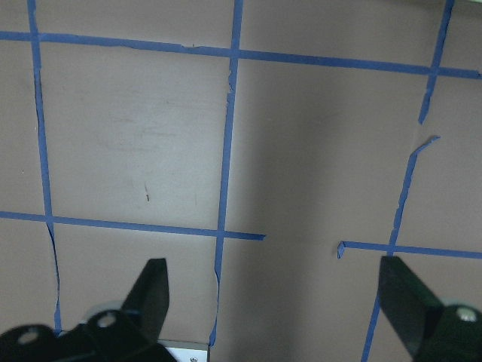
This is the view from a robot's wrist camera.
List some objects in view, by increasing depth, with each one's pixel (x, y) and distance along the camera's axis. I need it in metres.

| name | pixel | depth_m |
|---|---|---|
| blue tape strip | [236, 24] | 0.406 |
| blue tape strip | [68, 38] | 0.413 |
| blue tape strip | [4, 35] | 0.413 |
| blue tape strip | [436, 61] | 0.415 |
| blue tape strip | [263, 56] | 0.417 |
| blue tape strip | [471, 74] | 0.419 |
| blue tape strip | [413, 159] | 0.453 |
| blue tape strip | [3, 215] | 0.486 |
| blue tape strip | [345, 244] | 0.492 |
| blue tape strip | [373, 323] | 0.532 |

